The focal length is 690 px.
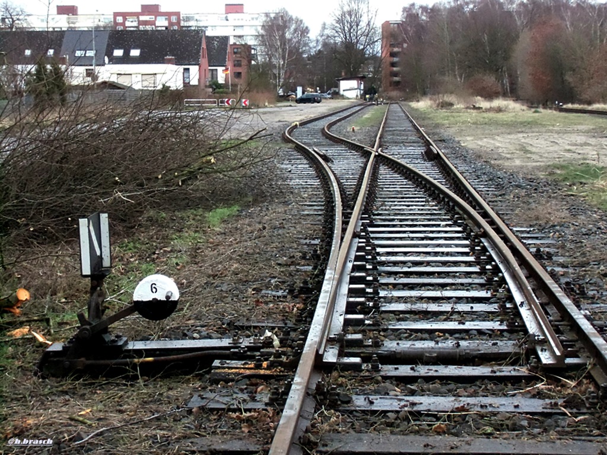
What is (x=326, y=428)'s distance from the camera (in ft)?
10.3

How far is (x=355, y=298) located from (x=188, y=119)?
5.54 meters

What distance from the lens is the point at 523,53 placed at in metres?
60.9

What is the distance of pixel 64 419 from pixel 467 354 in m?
2.19

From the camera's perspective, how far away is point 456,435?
3.09 metres

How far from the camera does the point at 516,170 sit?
1310cm

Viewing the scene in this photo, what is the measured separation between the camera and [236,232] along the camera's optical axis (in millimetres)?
7738

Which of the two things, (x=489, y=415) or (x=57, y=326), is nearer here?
(x=489, y=415)

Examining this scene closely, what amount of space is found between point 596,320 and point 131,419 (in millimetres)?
3096

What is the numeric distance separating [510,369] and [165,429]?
73.7 inches

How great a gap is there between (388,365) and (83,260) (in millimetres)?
1863

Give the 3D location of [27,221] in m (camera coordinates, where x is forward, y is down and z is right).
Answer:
(6.86, -0.06, -2.76)

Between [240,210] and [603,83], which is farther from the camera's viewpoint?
[603,83]

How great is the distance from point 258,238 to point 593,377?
4287 mm

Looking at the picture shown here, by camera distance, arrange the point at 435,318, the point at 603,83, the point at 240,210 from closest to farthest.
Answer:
the point at 435,318 → the point at 240,210 → the point at 603,83

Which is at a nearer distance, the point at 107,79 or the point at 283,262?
the point at 283,262

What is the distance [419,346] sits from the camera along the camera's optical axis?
4.12m

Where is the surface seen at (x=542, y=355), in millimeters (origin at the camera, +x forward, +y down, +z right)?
(3850, 719, 1337)

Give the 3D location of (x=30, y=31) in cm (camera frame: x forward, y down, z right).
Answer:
(805, -230, -320)

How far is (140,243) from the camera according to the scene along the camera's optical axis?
23.9ft

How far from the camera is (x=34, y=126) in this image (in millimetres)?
7102

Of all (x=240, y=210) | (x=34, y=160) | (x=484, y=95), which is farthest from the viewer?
(x=484, y=95)

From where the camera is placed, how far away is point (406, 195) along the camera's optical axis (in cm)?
999
